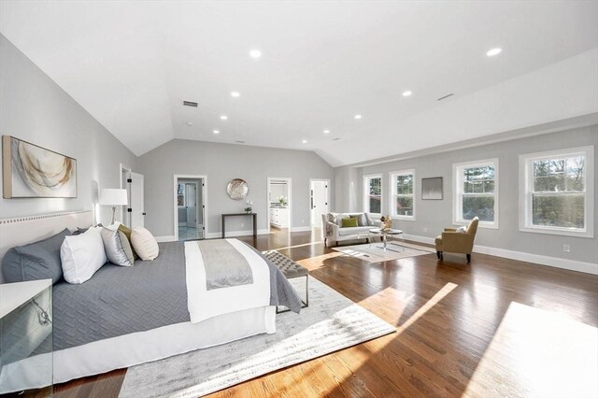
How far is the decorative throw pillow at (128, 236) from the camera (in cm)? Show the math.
Endpoints: (120, 223), (138, 259)
Real size: about 43.5 cm
Size in pixels = sqrt((138 - 120)^2 + (259 - 223)^2) = 40 px
Focal length: about 250 px
Depth = focal length * real size / size in pixels = 250 * 43.5 / 40 = 271.9 cm
